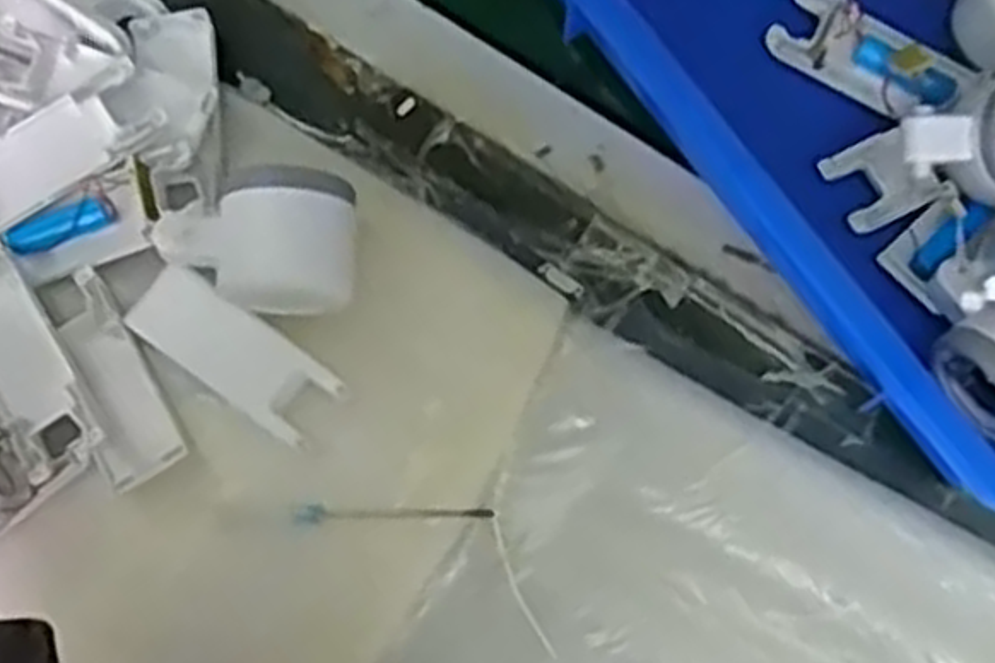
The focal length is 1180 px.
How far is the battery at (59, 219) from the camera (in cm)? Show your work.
Endpoints: (5, 246), (113, 203)
True size ≈ 5.3 cm
Size in the image = √((113 - 5)² + (246 - 203)²) = 116 px
Depth = focal length · true size / size in the image = 1180 · 5.3 / 116 = 53.9 cm
